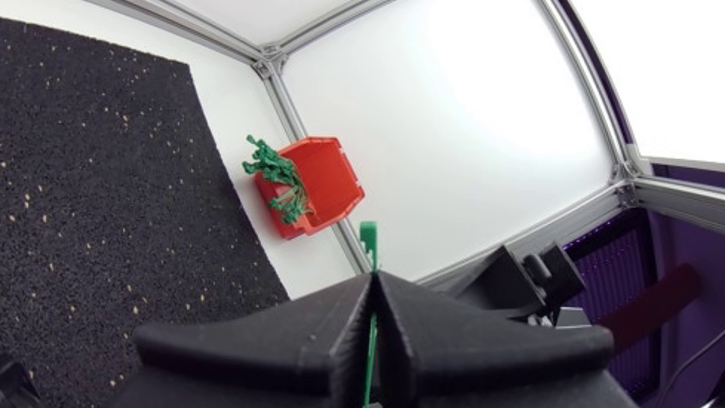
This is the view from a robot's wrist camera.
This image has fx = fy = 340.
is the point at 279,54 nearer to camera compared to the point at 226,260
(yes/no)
no

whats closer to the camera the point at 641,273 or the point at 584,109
point at 584,109

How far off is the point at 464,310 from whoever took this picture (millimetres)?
60

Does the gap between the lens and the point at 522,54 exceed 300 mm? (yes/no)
yes

